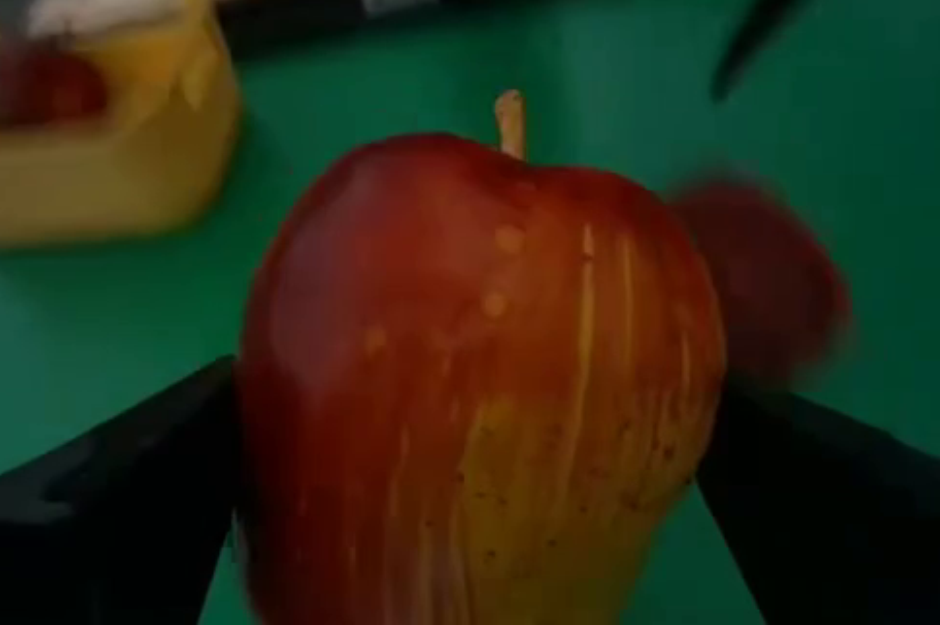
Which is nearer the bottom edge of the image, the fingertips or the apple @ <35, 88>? The fingertips
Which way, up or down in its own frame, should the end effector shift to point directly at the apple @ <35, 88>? up
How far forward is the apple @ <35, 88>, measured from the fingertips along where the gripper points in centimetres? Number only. 21.8
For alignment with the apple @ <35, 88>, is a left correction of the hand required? Yes
